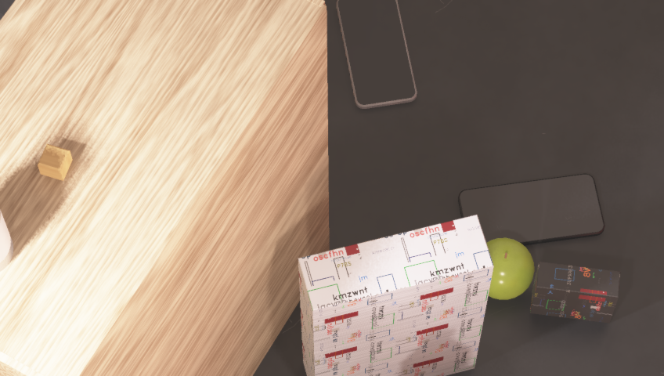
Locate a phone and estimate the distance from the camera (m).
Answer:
(536, 209), 2.169 m

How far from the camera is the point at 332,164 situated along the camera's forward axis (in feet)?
7.23

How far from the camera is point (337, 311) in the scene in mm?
1833

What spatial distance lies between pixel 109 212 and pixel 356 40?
746 millimetres

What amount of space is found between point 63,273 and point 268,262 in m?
0.39

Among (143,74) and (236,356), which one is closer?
(143,74)

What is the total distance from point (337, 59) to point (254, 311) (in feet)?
1.39

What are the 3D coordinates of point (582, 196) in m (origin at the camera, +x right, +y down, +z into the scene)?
(0.288, 0.009, 2.176)

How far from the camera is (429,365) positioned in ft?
6.71

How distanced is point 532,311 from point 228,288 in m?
0.44

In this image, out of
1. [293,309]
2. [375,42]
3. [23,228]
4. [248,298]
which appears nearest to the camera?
[23,228]

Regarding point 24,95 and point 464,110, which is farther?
point 464,110

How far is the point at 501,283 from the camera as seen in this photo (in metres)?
2.08

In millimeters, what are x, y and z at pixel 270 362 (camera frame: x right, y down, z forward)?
(-68, 193, 2100)

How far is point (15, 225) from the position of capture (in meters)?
1.57

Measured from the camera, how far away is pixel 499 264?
2082mm

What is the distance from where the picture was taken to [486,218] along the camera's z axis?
2.16 metres

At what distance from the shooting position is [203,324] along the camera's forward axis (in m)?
1.79

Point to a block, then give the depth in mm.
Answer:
(55, 162), 1576 mm
